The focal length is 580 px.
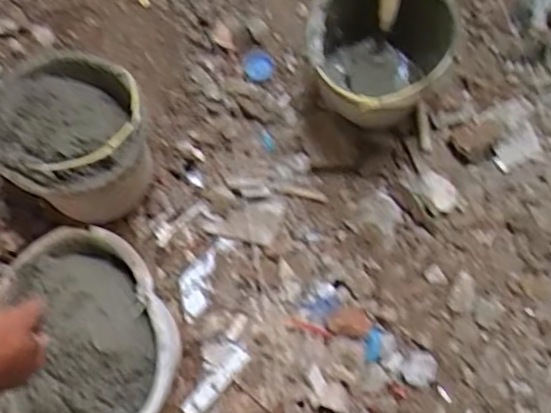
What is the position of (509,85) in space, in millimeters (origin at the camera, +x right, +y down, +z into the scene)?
(485, -250, 1190)

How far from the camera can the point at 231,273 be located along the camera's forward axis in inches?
38.70

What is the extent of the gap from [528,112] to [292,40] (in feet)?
1.652

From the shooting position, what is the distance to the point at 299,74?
1.134 metres

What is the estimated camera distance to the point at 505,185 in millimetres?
1088

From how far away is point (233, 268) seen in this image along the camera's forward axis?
0.987 m

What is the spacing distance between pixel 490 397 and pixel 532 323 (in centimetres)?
14.7

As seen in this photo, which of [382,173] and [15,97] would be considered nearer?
[15,97]

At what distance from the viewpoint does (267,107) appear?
1.127m

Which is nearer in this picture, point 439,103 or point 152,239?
point 152,239

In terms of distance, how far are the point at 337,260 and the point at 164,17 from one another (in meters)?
0.634

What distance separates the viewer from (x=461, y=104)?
1136 millimetres

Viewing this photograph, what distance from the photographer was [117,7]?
1187 millimetres

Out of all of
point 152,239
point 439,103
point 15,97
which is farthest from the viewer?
point 439,103

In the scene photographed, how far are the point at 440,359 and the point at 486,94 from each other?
21.57 inches

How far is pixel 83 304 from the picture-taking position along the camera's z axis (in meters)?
0.783

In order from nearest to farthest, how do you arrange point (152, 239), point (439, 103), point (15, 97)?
point (15, 97), point (152, 239), point (439, 103)

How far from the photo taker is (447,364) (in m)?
0.951

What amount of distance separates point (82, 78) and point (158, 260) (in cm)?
34.1

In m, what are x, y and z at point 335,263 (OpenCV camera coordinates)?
(0.104, 0.100, 1.008)

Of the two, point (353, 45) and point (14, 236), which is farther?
point (353, 45)

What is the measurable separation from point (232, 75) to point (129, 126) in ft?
1.337

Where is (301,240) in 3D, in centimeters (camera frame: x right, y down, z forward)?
(4.6, 6.0, 103.0)
